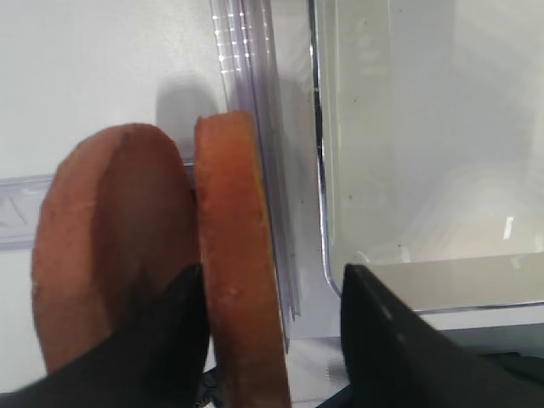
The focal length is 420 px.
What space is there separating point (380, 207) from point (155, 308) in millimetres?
123

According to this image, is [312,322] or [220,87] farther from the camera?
[312,322]

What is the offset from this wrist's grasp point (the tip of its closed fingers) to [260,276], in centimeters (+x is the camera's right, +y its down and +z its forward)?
(-0.4, -0.8, -3.2)

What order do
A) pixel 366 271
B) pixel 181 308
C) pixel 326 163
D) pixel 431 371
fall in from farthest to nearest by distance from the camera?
1. pixel 326 163
2. pixel 366 271
3. pixel 181 308
4. pixel 431 371

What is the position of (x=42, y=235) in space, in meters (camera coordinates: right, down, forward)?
(-0.052, 0.011, 0.094)

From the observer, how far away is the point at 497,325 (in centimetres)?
21.6

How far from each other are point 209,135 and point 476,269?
5.84 inches

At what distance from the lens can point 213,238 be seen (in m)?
0.092

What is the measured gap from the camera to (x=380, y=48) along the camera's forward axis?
0.523 ft

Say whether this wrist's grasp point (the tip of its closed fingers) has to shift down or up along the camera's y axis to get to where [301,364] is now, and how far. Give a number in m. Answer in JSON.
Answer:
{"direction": "down", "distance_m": 0.072}

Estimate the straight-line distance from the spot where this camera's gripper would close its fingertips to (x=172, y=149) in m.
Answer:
0.062

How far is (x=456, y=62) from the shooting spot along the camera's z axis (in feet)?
0.529

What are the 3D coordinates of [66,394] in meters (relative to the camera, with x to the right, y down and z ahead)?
(-0.030, 0.030, 0.060)

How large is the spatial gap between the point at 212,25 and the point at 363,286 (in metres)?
0.110

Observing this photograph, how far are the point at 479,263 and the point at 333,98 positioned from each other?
0.105 m

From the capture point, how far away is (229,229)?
0.092m

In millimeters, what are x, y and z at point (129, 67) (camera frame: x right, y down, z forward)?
(-56, -46, 164)

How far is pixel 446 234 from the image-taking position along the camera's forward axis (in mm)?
192

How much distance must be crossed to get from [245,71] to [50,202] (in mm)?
90

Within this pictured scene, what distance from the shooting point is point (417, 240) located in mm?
194

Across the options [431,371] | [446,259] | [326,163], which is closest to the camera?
[431,371]

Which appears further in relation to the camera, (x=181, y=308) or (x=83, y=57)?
(x=83, y=57)

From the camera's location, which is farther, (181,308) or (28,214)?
(28,214)

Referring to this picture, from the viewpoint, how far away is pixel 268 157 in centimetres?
17.5

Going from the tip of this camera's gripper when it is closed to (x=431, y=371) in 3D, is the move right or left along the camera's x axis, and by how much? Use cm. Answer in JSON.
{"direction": "right", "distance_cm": 2.5}

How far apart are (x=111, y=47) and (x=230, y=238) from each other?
0.108 metres

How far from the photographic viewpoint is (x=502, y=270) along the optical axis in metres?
0.191
